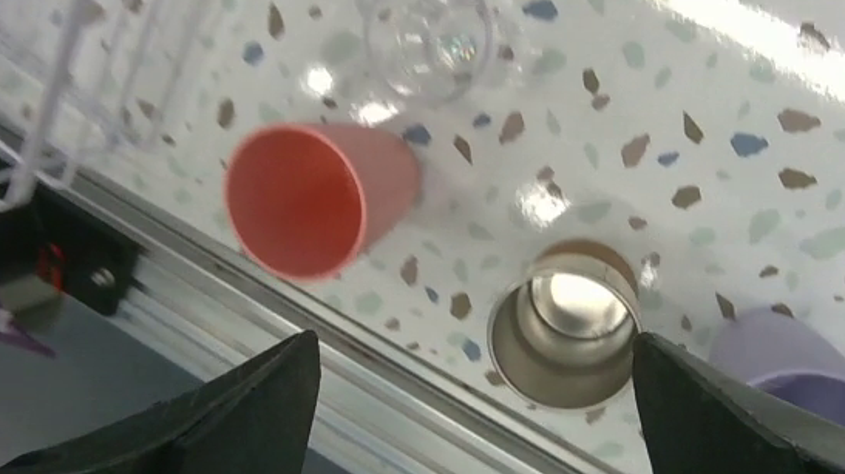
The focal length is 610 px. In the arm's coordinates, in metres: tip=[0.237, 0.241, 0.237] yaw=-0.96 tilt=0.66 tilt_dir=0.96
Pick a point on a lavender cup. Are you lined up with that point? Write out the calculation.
Lavender cup: pixel (793, 374)
Spot straight below the gripper: (577, 207)
Error right in the picture ≈ 0.103 m
Error up in the picture ≈ -0.050 m
Picture right, in the arm's axes = (cos(yaw), sin(yaw)) = (cos(-0.96), sin(-0.96)) = (0.574, -0.819)
Picture up, in the arm's axes = (-sin(yaw), cos(yaw)) = (0.819, 0.574)
Move = error right × picture right + error up × picture up = 0.103 × (0.574, -0.819) + (-0.050) × (0.819, 0.574) = (0.018, -0.113) m
Goal = tip + move = (0.237, 0.241) + (0.018, -0.113) = (0.255, 0.128) m
Distance to move = √(0.018² + (-0.113)²) = 0.114 m
Lined up (within 0.02 m)? 0.114 ≥ 0.02, so no
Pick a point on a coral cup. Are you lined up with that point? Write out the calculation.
Coral cup: pixel (306, 195)
Spot straight below the gripper: (577, 207)
Error right in the picture ≈ -0.151 m
Error up in the picture ≈ 0.009 m
Picture right, in the arm's axes = (cos(yaw), sin(yaw)) = (cos(-0.96), sin(-0.96)) = (0.574, -0.819)
Picture up, in the arm's axes = (-sin(yaw), cos(yaw)) = (0.819, 0.574)
Move = error right × picture right + error up × picture up = -0.151 × (0.574, -0.819) + 0.009 × (0.819, 0.574) = (-0.079, 0.129) m
Goal = tip + move = (0.237, 0.241) + (-0.079, 0.129) = (0.158, 0.370) m
Distance to move = √((-0.079)² + 0.129²) = 0.151 m
Lined up (within 0.02 m)? 0.151 ≥ 0.02, so no
